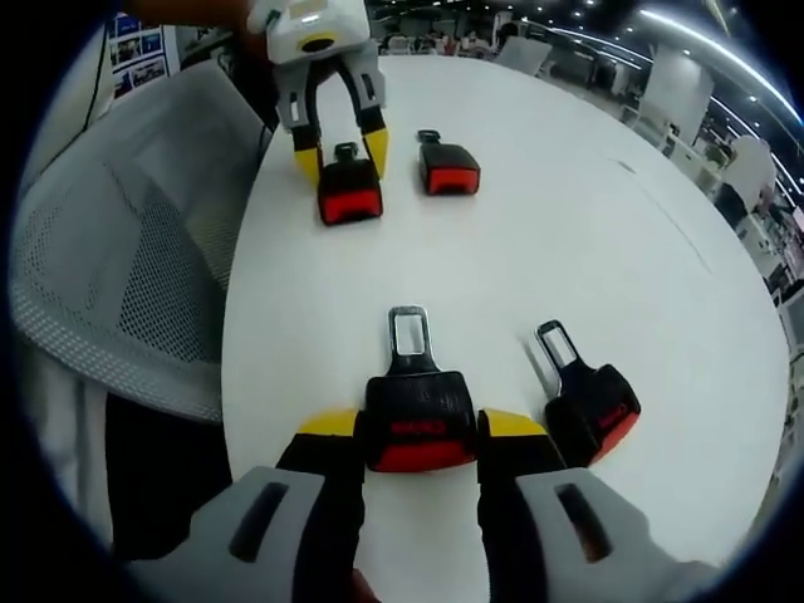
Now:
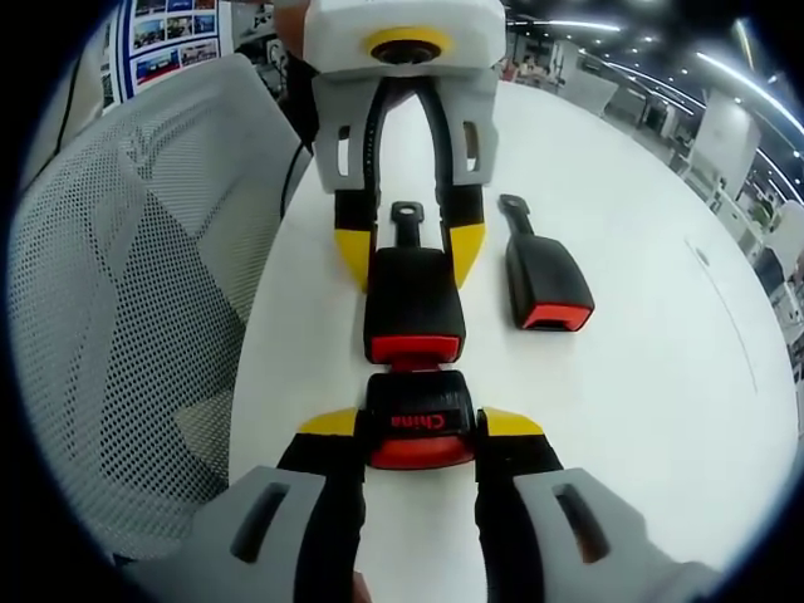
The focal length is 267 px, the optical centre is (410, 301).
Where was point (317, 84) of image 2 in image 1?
[276, 72]
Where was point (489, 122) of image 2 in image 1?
[377, 71]
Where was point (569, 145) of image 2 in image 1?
[490, 94]
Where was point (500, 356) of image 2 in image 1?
[415, 211]
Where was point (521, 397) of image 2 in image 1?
[434, 231]
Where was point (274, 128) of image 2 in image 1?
[242, 113]
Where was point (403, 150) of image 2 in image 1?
[343, 115]
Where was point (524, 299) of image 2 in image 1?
[426, 172]
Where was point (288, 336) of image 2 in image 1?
[269, 225]
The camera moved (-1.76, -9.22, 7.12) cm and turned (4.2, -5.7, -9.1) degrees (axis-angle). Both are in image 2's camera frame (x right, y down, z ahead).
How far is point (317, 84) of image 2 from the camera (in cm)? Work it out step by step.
In image 1: (276, 72)
Lens distortion: too large to triangulate
Depth ≈ 9.0 cm
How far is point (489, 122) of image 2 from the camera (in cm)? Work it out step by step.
In image 1: (377, 71)
Lens distortion: too large to triangulate
Depth ≈ 11.3 cm
